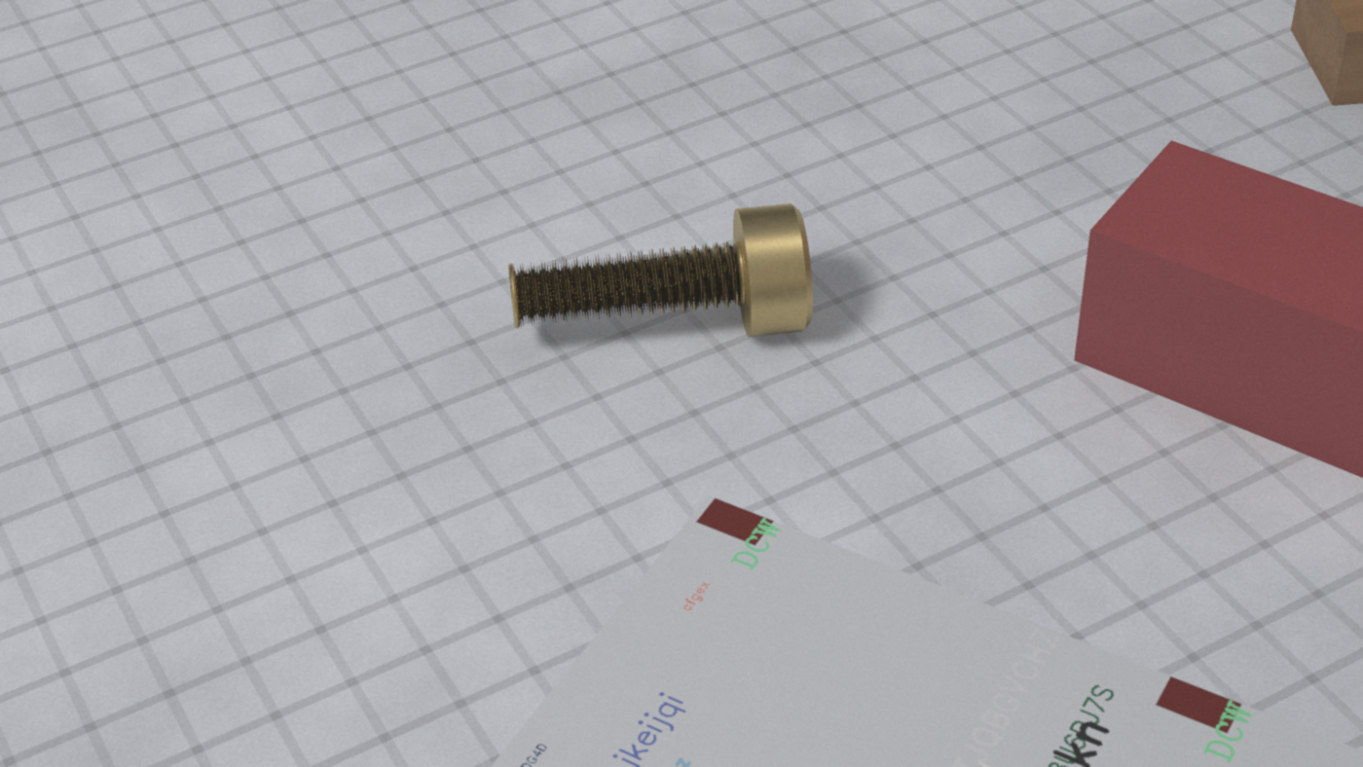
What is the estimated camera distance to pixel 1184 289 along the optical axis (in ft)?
1.527

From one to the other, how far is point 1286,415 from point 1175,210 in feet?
0.169

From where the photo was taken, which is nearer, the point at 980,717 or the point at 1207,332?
the point at 980,717

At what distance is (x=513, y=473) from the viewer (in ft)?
1.560

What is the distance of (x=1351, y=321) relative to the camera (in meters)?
0.446

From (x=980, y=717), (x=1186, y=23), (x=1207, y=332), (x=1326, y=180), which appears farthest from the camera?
(x=1186, y=23)

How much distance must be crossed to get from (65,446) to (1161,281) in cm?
25.0

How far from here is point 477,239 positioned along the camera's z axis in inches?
21.22

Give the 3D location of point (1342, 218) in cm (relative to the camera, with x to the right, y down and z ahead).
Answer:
(14.7, -3.7, 47.2)

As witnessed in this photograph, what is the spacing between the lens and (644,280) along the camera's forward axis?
494 mm

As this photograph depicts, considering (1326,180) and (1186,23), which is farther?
(1186,23)

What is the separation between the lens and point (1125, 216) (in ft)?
1.559

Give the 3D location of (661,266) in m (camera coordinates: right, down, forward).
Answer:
(-0.005, -0.027, 0.497)

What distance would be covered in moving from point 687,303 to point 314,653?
12.3 cm

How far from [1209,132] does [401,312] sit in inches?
8.60

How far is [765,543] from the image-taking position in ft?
1.393

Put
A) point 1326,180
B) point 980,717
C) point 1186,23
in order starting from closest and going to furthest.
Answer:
point 980,717
point 1326,180
point 1186,23

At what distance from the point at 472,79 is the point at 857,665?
9.99 inches

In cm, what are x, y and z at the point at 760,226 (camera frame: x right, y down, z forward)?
(1.8, -3.6, 49.0)

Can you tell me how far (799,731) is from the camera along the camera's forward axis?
38.9 cm

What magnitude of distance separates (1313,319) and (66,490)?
0.275 metres

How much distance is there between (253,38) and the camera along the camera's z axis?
2.008 ft
